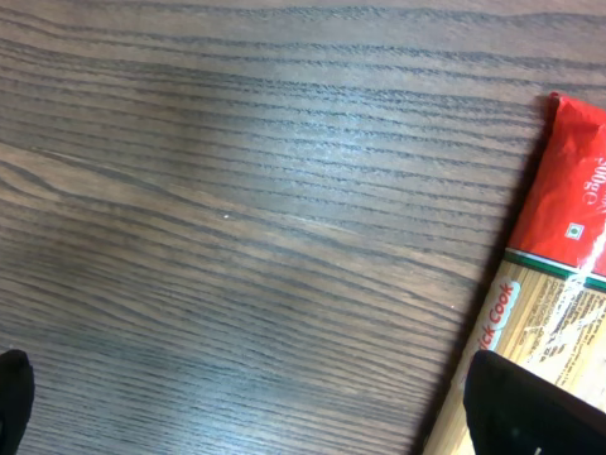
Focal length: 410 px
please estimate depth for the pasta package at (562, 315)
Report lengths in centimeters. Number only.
16.6

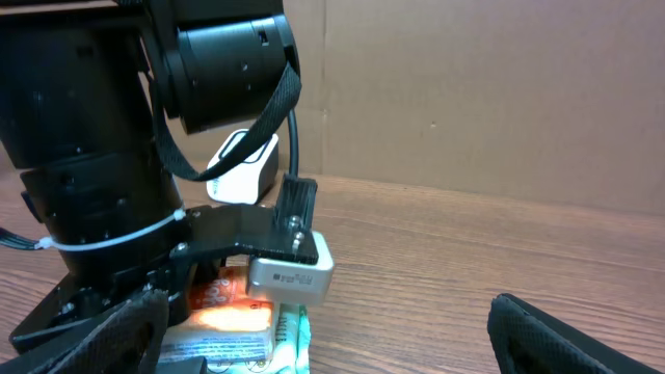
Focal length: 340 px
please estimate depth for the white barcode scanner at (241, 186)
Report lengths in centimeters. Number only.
51.8

